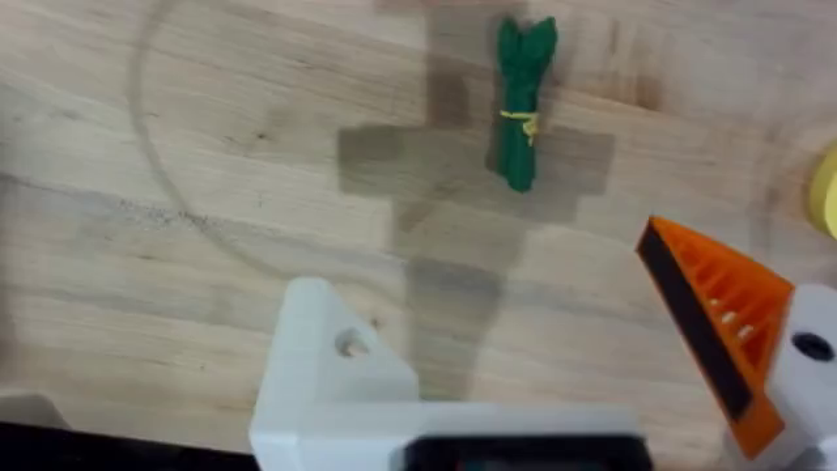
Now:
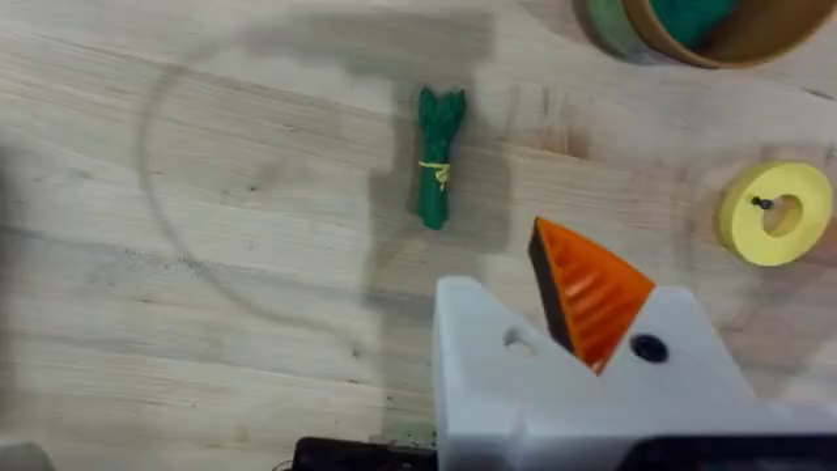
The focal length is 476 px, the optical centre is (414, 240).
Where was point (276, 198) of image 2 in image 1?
[288, 147]
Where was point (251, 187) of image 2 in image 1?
[259, 135]
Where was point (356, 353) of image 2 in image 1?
[375, 322]
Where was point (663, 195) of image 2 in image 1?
[745, 158]
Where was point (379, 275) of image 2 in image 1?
[403, 239]
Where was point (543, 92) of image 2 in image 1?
[612, 25]
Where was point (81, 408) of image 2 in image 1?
[86, 365]
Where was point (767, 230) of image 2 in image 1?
out of view
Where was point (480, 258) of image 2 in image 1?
[520, 224]
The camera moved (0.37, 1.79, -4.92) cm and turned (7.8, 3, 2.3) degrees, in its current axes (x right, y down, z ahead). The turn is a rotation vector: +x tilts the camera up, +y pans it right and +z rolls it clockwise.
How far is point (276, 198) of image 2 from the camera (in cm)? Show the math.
Match in image 1: (288, 147)
Lens distortion: small
With the camera's turn undone = (288, 147) rotated by (-7.8, -3, -2.3) degrees = (261, 218)
Shift in y = 218 - 198 = 20 px
Pixels from centre = 218 - 240 = -22 px
Depth = (focal length * move down - pixels from centre * move ahead) / shift = (476 * 1.79 - (-22) * (-4.92)) / 20 = (852.04 - 108.24) / 20 = 743.8 / 20 = 37.2 cm
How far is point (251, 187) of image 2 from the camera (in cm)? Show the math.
Match in image 1: (259, 135)
Lens distortion: small
With the camera's turn undone = (259, 135) rotated by (-7.8, -3, -2.3) degrees = (231, 207)
Shift in x = 231 - 251 = -20 px
Pixels from centre = 231 - 414 = -183 px
Depth = (focal length * move right - pixels from centre * move ahead) / shift = (476 * 0.37 - (-183) * (-4.92)) / (-20) = (176.12 - 900.36) / (-20) = -724.24 / (-20) = 36.2 cm
